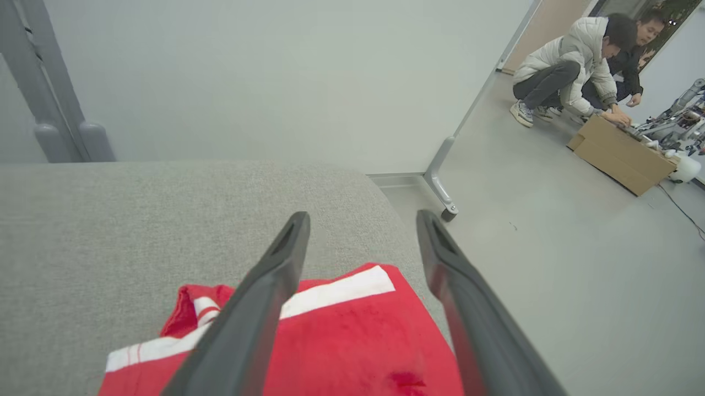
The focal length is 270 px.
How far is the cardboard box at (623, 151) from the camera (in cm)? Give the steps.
True size ~ 27.2 cm
Edge pixels: (609, 175), (633, 138)
Size in the image = sqrt((633 - 609)**2 + (175 - 138)**2) = 44 px
Distance = focal length * true size / size in the image = 270 * 27.2 / 44 = 166.9 cm
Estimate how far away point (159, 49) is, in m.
0.46
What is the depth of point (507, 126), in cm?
196.6
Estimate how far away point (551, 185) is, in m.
1.52
